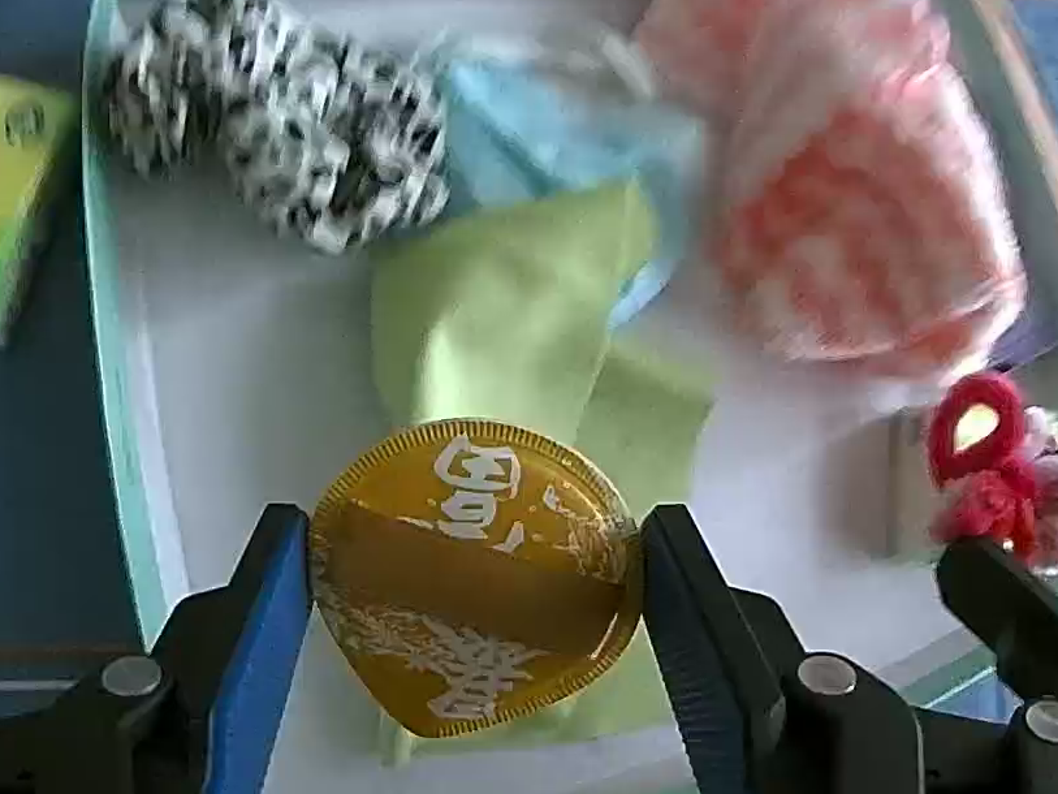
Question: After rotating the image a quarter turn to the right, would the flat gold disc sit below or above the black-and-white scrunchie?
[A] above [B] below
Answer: B

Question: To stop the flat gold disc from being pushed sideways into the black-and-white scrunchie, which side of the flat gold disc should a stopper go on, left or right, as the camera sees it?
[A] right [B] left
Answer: B

